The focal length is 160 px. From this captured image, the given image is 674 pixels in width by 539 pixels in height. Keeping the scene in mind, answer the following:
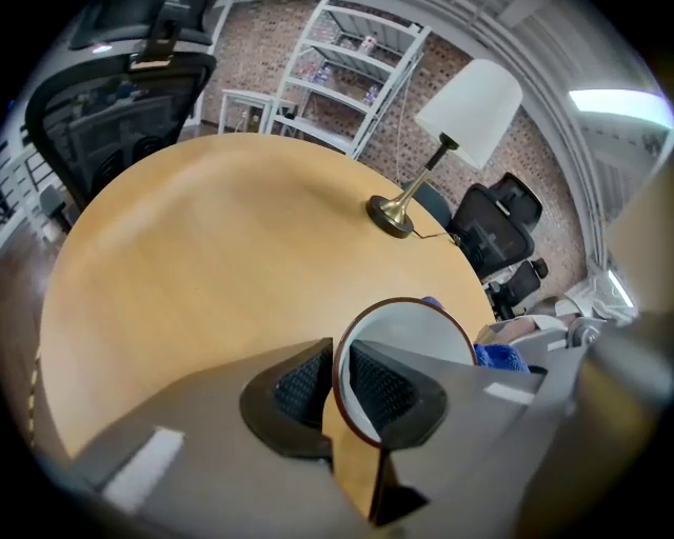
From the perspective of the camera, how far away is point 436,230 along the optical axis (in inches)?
20.54

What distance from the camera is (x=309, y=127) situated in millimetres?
1276

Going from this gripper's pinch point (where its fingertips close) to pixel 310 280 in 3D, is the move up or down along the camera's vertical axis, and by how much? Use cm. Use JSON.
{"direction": "up", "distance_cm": 3.5}

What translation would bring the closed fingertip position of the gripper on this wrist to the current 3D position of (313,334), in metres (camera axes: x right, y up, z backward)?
(-0.034, -0.016, -0.039)

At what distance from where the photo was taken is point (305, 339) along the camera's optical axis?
0.471 ft

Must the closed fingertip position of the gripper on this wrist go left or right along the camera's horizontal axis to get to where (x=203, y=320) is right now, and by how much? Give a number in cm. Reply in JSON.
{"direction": "left", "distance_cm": 12.6}

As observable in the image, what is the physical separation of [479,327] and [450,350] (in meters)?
0.319

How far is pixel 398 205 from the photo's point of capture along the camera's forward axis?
326 mm

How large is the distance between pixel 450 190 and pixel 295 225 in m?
2.343

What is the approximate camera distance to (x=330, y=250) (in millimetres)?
228

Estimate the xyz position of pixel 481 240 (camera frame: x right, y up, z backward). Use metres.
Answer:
(0.804, 0.136, -0.714)

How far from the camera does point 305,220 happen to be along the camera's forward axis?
0.243 meters

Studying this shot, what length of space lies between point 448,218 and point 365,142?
1.488 metres

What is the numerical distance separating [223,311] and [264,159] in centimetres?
34.3

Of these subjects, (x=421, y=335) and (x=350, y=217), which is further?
(x=350, y=217)

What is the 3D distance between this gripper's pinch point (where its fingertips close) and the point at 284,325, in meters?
0.069

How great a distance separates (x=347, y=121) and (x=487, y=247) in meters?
1.994

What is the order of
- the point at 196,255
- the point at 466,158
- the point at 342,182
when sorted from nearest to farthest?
the point at 196,255
the point at 466,158
the point at 342,182

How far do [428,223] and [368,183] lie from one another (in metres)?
0.252

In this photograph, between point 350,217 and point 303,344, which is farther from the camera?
point 350,217

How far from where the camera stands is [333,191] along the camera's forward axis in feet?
1.115

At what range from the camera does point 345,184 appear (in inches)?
15.41

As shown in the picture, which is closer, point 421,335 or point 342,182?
point 421,335

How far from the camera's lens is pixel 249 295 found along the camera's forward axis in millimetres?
143

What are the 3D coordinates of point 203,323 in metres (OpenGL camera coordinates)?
(-0.117, -0.051, -0.108)

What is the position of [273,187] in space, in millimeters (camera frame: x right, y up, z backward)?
(-118, 138, -257)

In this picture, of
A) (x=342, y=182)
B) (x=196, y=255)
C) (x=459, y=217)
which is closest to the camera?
(x=196, y=255)
